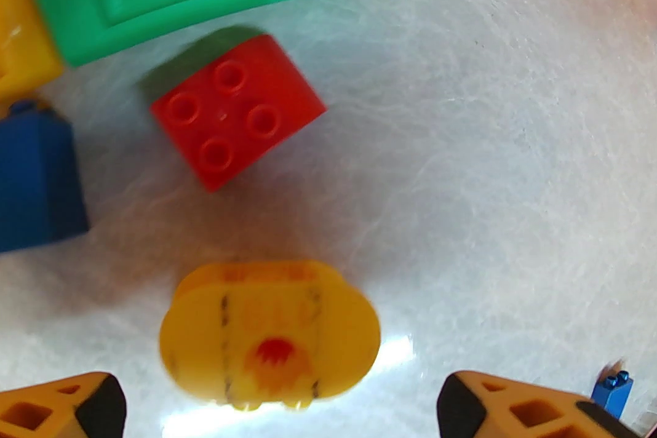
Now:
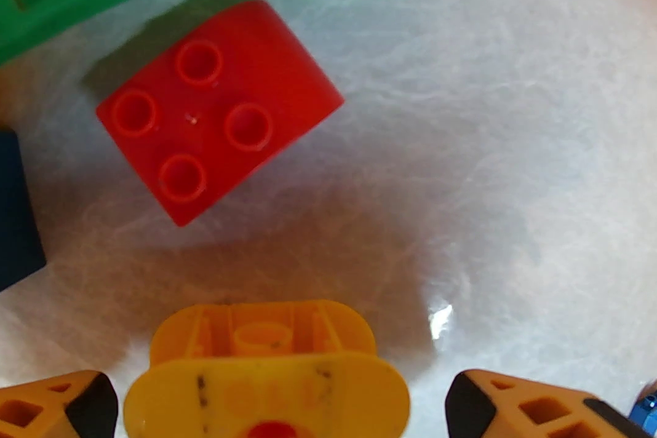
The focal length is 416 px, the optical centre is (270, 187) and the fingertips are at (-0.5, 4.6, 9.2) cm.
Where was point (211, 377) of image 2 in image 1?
[232, 298]
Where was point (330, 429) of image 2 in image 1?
[320, 347]
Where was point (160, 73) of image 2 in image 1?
[202, 82]
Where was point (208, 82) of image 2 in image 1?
[236, 89]
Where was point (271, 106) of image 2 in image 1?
[279, 107]
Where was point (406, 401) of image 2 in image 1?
[377, 326]
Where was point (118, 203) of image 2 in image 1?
[155, 181]
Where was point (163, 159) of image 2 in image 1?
[202, 140]
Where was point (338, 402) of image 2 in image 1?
[326, 322]
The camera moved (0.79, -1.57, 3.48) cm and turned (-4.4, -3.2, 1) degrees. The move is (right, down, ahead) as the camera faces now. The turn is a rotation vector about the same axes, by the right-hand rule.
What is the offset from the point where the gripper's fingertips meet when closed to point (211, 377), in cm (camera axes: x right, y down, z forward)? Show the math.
Match in image 1: (232, 298)
Lens distortion: too large to triangulate
Depth by eye ≈ 7.4 cm
Right of the camera ≈ -1.1 cm
Down from the camera ≈ 3.7 cm
Offset = (right, down, depth) - fingertips = (-1.1, 3.7, 7.4) - (-0.5, 4.6, 9.2) = (-0.6, -0.9, -1.8) cm
If I closed now, would that point be between the fingertips? maybe
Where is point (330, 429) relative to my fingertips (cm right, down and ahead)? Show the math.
Match in image 1: (320, 347)
Lens distortion: too large to triangulate
Depth by eye ≈ 7.5 cm
Right of the camera ≈ 1.3 cm
Down from the camera ≈ 5.1 cm
Offset = (right, down, depth) - fingertips = (1.3, 5.1, 7.5) - (-0.5, 4.6, 9.2) = (1.8, 0.5, -1.7) cm
If I closed now, would that point be between the fingertips? yes
